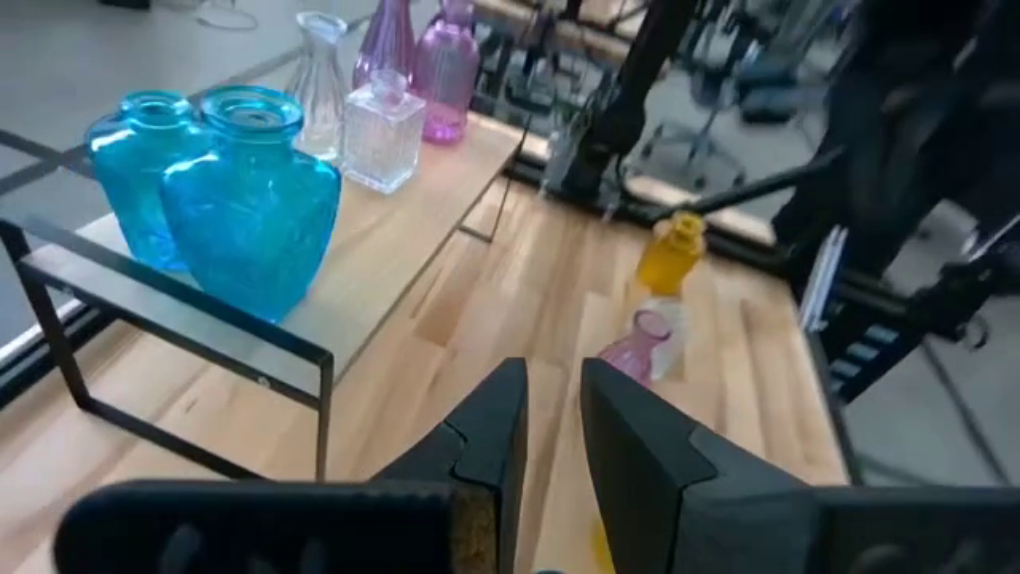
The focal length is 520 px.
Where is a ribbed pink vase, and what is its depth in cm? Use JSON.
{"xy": [448, 47], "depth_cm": 48.0}
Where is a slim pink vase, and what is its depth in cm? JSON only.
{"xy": [628, 353], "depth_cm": 48.5}
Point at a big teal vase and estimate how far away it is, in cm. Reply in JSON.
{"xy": [252, 193], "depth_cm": 25.0}
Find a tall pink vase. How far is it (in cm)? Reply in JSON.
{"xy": [388, 47], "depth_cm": 50.4}
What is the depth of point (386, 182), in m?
0.439
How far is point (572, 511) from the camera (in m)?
0.435
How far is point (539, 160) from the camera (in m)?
0.850
